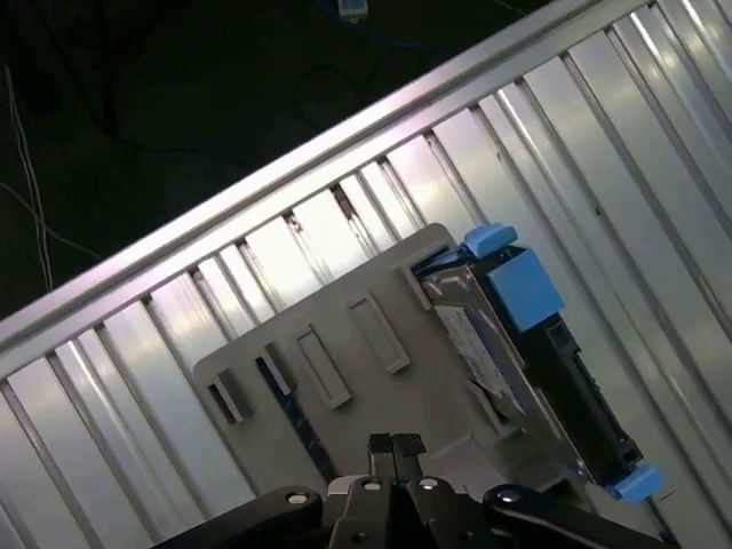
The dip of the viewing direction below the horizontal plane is 87°.
